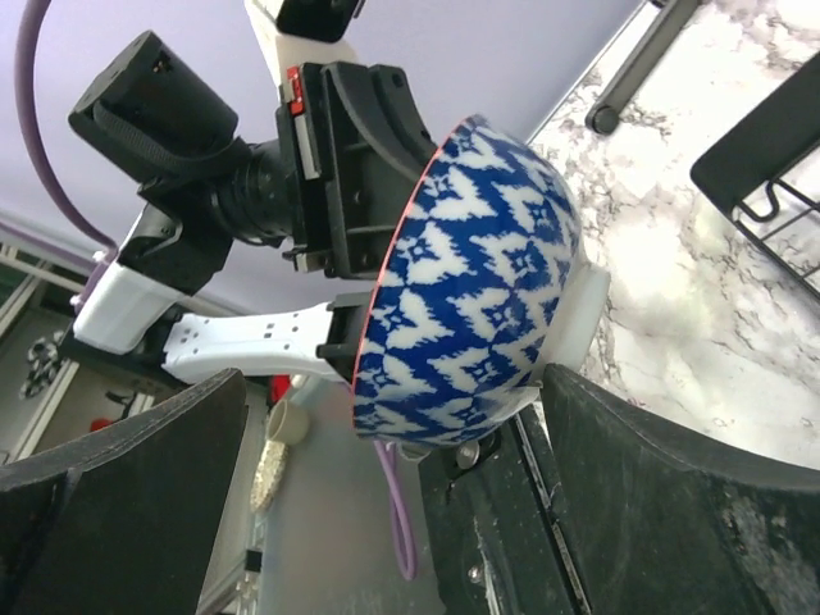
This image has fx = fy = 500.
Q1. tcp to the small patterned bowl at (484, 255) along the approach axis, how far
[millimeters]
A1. Something like 13 millimetres.

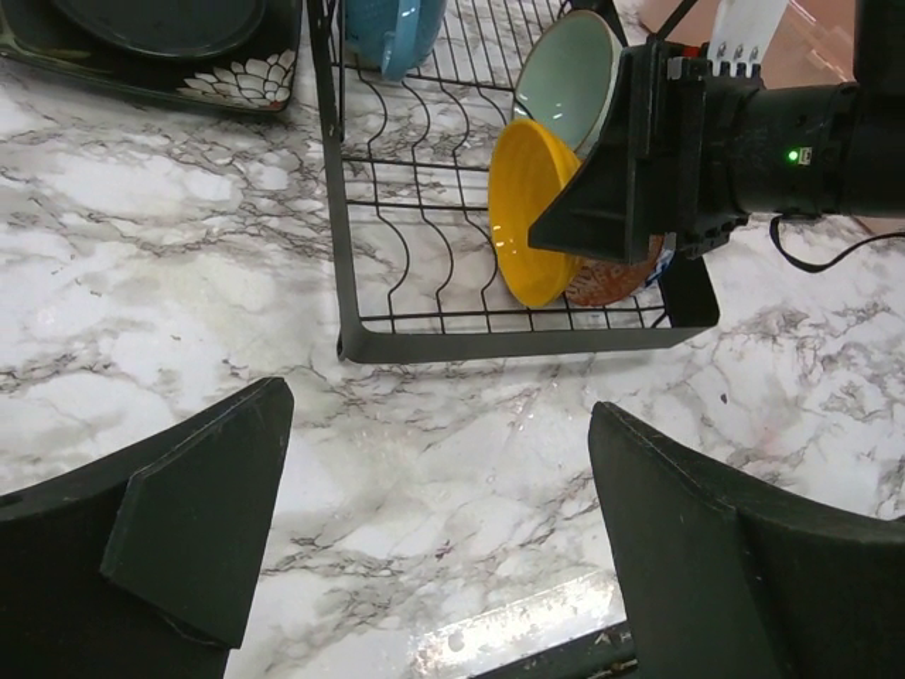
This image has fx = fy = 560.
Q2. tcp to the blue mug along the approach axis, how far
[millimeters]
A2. Something like 346 millimetres.

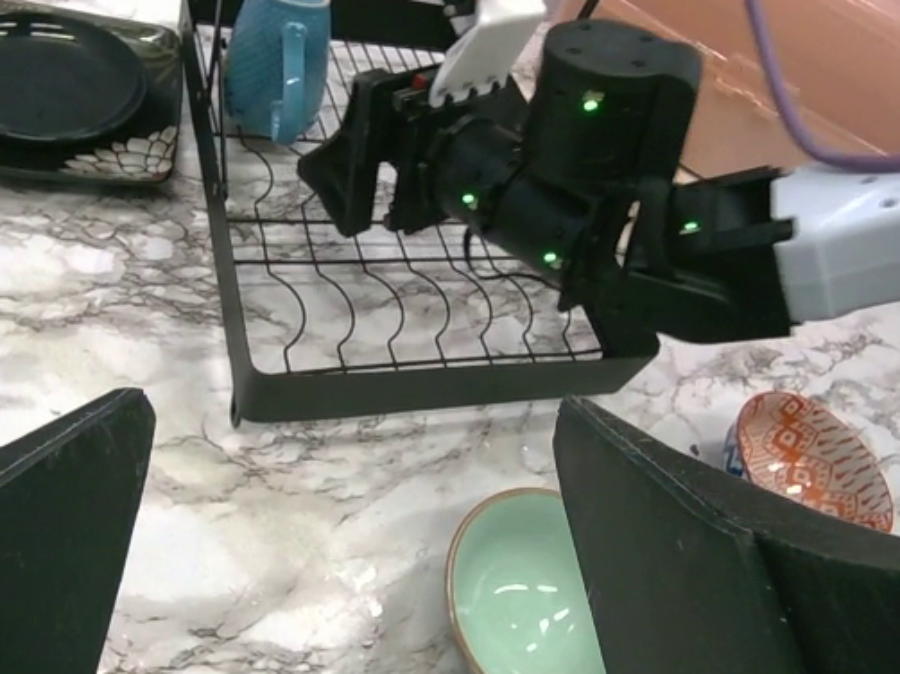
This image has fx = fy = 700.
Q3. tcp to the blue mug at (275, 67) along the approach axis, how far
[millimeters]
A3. Something like 382 millimetres.

